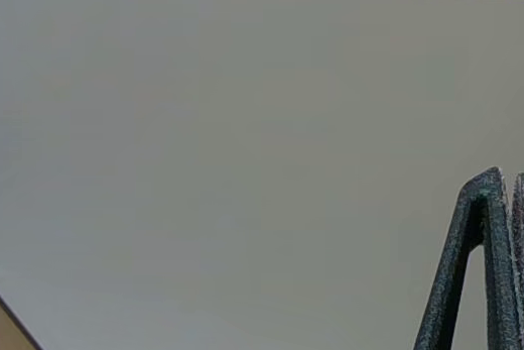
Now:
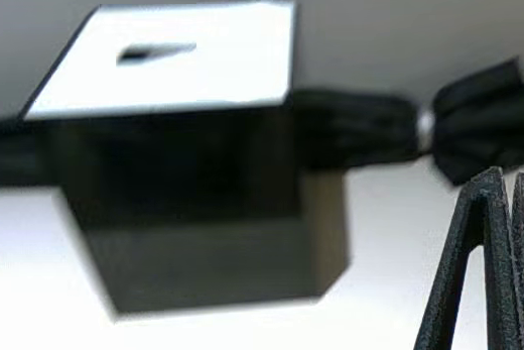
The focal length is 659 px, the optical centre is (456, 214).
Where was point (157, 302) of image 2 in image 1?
out of view
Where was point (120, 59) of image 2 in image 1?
out of view
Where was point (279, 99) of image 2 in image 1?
out of view
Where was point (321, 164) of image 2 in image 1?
out of view
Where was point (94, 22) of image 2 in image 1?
out of view
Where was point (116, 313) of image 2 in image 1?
out of view
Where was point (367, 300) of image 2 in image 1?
out of view
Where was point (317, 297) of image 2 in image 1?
out of view
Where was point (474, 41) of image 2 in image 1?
out of view
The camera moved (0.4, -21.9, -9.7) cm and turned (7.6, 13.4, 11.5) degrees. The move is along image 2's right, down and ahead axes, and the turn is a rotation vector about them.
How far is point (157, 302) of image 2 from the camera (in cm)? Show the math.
Match in image 1: out of view, so can't triangulate
Depth by eye: about 41.8 cm
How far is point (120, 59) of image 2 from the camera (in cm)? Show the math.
Match in image 1: out of view, so can't triangulate
Depth by eye: about 37.3 cm
